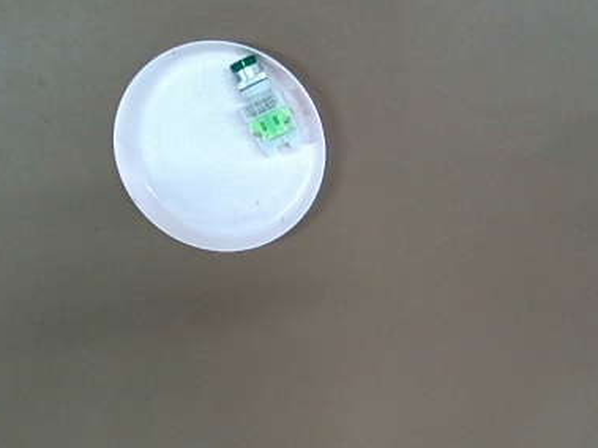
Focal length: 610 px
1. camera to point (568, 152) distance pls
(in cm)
Around 53.4 cm.
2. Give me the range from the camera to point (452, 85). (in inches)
Around 20.8 in.
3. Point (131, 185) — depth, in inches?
Around 22.4 in.
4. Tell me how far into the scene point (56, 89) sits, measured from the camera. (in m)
Around 0.565 m.
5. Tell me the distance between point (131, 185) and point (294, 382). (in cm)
Around 25.1 cm.
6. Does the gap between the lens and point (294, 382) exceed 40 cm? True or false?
True.
